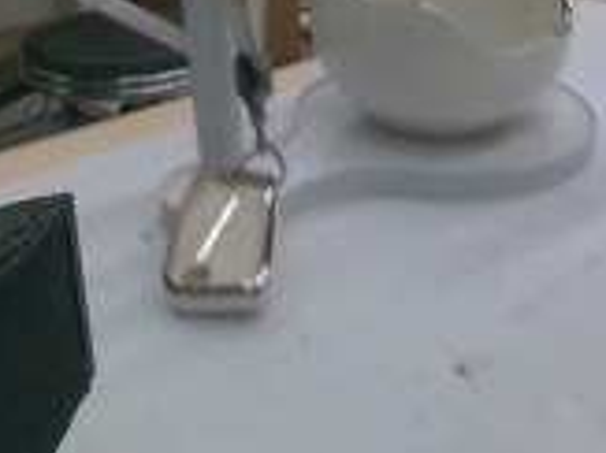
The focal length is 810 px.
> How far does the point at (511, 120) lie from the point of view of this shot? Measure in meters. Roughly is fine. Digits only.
0.43
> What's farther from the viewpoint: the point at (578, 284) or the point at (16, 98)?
point at (16, 98)
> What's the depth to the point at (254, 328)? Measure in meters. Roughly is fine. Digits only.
0.30
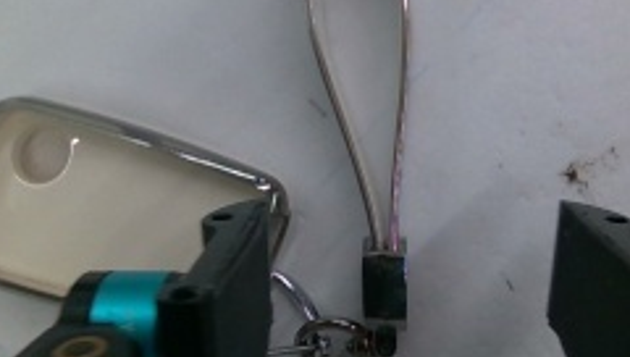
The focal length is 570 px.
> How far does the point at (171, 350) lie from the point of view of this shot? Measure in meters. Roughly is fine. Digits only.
0.07
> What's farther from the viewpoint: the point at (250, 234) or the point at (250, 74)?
point at (250, 74)
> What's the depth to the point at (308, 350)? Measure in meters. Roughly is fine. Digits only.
0.12
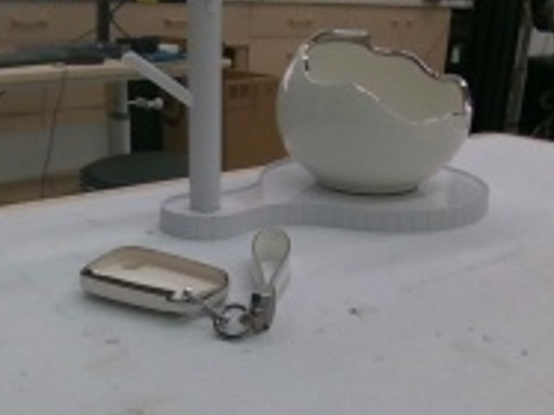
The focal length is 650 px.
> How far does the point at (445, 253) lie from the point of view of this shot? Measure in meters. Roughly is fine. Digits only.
0.40
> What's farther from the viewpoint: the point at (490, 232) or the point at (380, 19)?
point at (380, 19)
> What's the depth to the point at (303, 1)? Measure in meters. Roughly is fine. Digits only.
3.04
